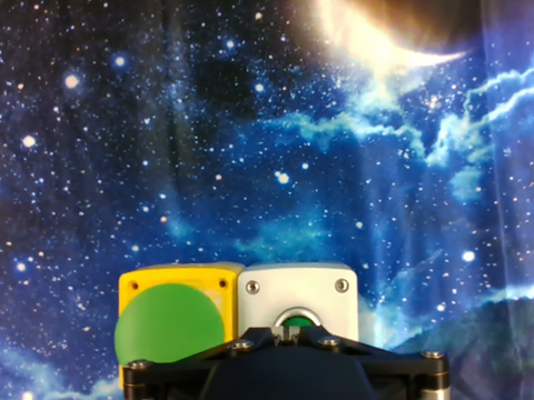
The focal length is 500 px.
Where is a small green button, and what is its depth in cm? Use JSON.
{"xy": [169, 323], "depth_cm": 27.7}
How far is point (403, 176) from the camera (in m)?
0.363
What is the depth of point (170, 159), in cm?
36.7
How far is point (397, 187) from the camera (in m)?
0.363
